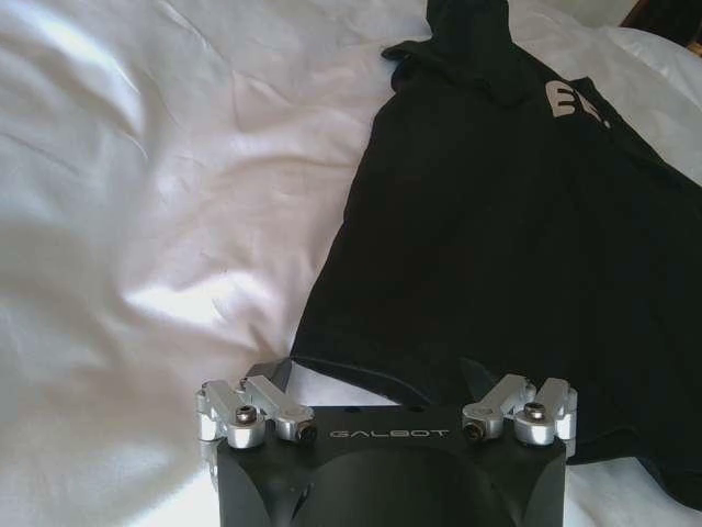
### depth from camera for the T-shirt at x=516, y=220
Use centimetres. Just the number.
34.0

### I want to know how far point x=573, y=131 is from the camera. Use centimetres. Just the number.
53.7

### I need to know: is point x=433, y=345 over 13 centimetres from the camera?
Yes

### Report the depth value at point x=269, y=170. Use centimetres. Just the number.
28.8

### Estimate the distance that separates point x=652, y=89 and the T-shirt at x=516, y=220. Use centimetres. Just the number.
88.6

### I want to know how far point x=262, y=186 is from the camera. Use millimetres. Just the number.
276

